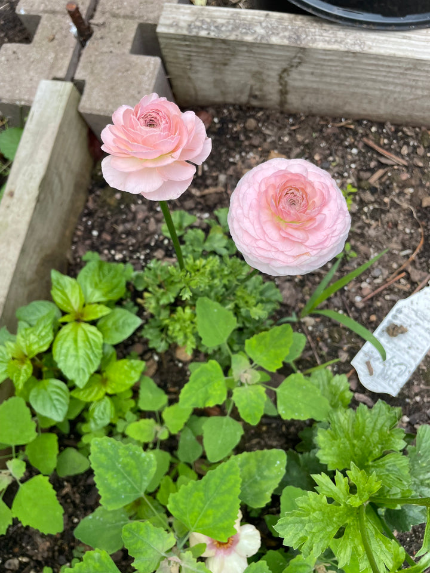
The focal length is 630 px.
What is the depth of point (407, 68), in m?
0.662
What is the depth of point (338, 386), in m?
0.618
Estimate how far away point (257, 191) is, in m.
0.468
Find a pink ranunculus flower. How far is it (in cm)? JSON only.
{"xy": [288, 217], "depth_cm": 45.3}
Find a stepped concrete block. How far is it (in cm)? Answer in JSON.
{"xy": [115, 73], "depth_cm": 68.4}
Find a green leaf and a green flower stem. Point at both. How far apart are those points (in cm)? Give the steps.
Green leaf: at (360, 436), depth ≈ 55.3 cm
Green flower stem: at (172, 233), depth ≈ 51.4 cm
Gap across the image ≈ 23.9 cm
Depth gap = 55.3 - 51.4 = 3.9 cm
Distance = √(gap across the image² + depth gap²) = √(23.9² + 3.9²) = 24.2 cm
